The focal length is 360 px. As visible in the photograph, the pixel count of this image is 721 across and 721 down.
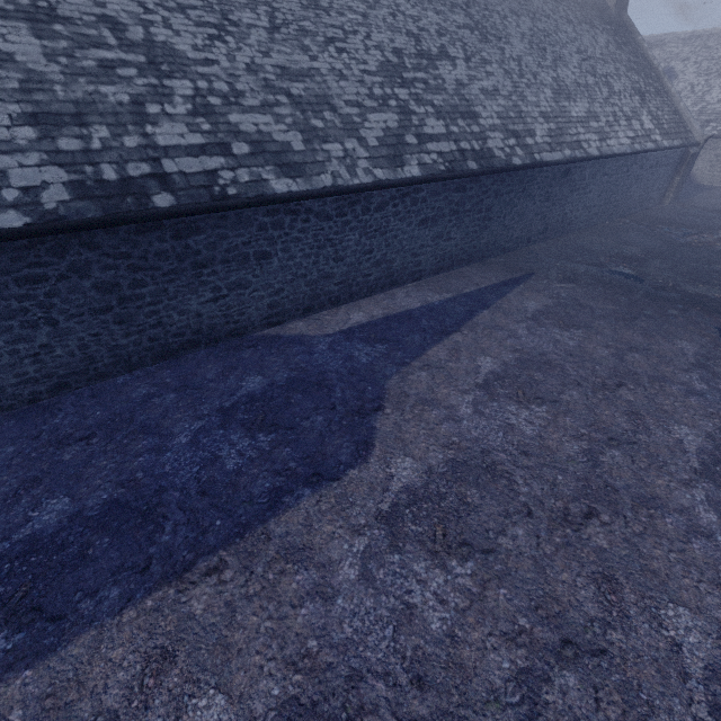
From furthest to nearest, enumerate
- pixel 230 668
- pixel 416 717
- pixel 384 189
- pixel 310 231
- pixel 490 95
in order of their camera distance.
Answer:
1. pixel 490 95
2. pixel 384 189
3. pixel 310 231
4. pixel 230 668
5. pixel 416 717

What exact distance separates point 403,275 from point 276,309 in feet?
13.1

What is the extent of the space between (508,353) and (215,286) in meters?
6.28

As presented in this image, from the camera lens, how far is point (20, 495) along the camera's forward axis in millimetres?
4871

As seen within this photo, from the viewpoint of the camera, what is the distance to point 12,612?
3.75 metres

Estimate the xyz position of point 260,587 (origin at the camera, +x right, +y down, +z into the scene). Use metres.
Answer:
(-1.10, 2.50, 3.96)

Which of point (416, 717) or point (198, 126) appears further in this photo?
point (198, 126)

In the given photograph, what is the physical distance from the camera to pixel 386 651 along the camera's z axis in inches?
138

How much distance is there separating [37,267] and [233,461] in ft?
13.9

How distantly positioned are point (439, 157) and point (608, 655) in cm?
1011

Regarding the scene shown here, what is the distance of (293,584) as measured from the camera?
3994 millimetres

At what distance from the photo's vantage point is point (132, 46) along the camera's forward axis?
21.9ft

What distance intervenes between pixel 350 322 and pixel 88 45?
6900 millimetres

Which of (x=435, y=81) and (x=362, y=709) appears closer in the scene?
(x=362, y=709)

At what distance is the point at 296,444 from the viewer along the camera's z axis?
222 inches

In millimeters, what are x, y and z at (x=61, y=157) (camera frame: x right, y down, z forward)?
(-4618, -3140, 5566)

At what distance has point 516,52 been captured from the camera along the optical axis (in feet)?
42.2

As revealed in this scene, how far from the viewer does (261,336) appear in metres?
8.25

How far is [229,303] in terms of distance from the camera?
765 centimetres

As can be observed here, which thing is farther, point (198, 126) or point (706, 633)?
point (198, 126)

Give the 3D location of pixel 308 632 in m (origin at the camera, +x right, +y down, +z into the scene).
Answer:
(-0.53, 2.74, 3.63)

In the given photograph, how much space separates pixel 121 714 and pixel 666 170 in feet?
86.5

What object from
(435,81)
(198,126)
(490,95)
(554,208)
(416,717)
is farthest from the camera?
(554,208)
